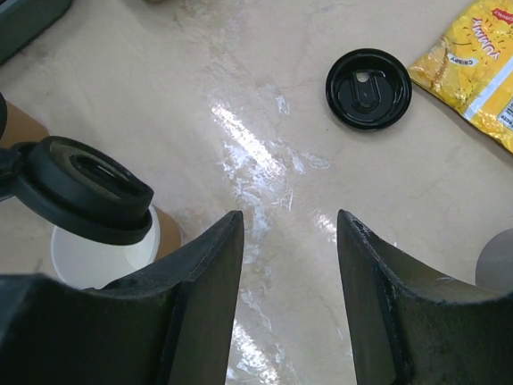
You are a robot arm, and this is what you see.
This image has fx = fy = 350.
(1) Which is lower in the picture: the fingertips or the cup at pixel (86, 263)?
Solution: The cup at pixel (86, 263) is lower in the picture.
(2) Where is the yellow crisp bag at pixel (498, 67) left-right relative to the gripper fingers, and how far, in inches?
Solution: To line the gripper up with the yellow crisp bag at pixel (498, 67), it needs to move 8.5 inches right.
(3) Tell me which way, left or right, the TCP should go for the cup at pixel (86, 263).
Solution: Aligning the TCP with the cup at pixel (86, 263) requires a shift to the left.
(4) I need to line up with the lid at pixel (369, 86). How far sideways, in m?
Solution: The arm's lateral step to align the jaws with the lid at pixel (369, 86) is 0.085 meters right.
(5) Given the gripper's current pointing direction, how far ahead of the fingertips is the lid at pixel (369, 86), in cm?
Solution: Along the tool axis, the lid at pixel (369, 86) sits beyond the tool tip by 23.9 centimeters.
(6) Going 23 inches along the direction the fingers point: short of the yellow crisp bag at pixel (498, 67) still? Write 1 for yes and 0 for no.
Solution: 0
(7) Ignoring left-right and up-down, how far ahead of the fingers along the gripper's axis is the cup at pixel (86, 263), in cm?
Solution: Only counting the approach direction, the cup at pixel (86, 263) is forward of the fingertip plane by 4.3 centimeters.
